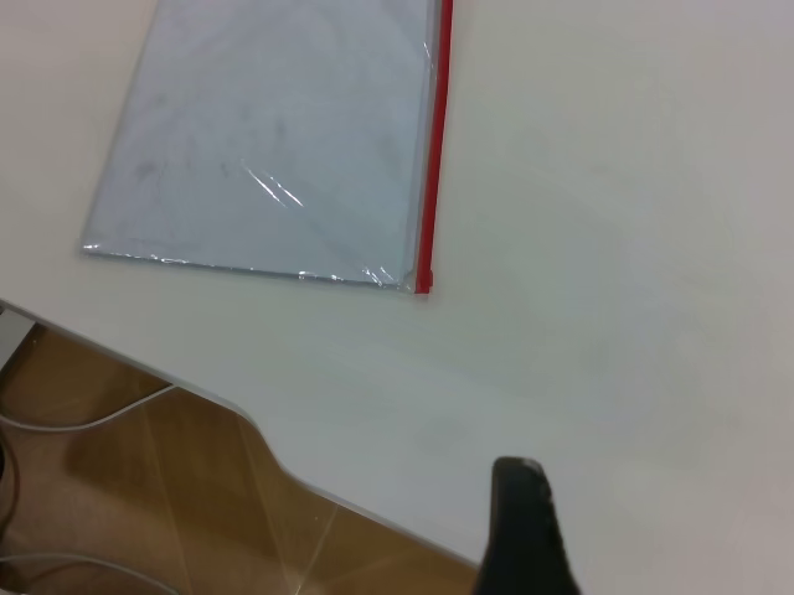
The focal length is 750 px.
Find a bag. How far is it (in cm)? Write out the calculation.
Location: (285, 136)
Edges: (119, 121), (439, 147)
Span in the image = √((439 − 119)² + (147 − 121)²) = 321 px
True span ≈ 23.3 cm
Depth = focal length × true span ÷ span in the image = 750 × 23.3 ÷ 321 = 54.4 cm
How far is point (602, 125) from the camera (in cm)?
56.1
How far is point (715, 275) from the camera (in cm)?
51.2
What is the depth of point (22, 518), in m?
1.138
